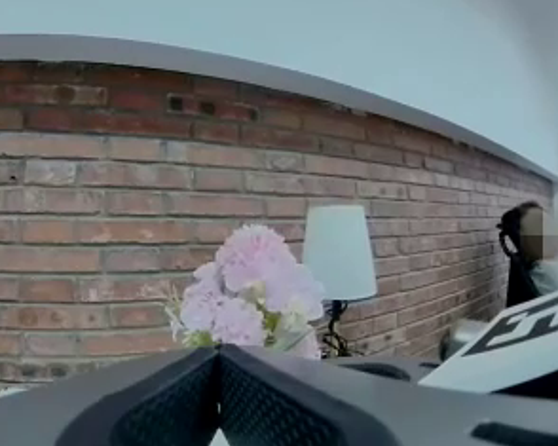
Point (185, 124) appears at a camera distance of 0.589m.
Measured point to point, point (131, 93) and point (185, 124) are 0.136m apart.
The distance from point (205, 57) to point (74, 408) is 0.586m.
